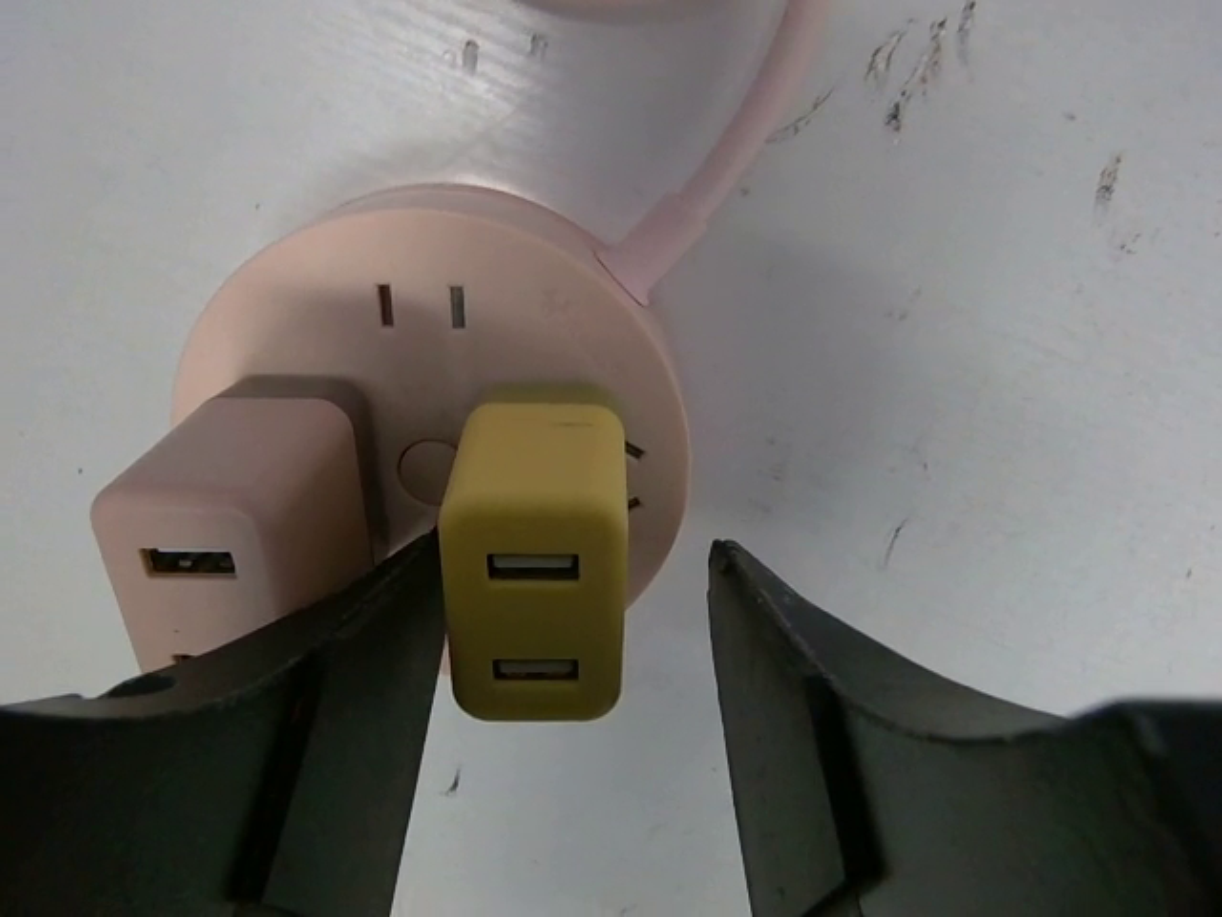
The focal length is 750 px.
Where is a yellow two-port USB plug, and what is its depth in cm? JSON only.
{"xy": [533, 558], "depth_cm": 11.2}
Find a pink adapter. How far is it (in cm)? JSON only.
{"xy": [230, 516], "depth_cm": 10.5}
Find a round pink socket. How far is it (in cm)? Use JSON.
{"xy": [516, 249], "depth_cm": 12.7}
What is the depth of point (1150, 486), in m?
0.178
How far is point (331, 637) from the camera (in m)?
0.091
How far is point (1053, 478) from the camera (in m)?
0.177
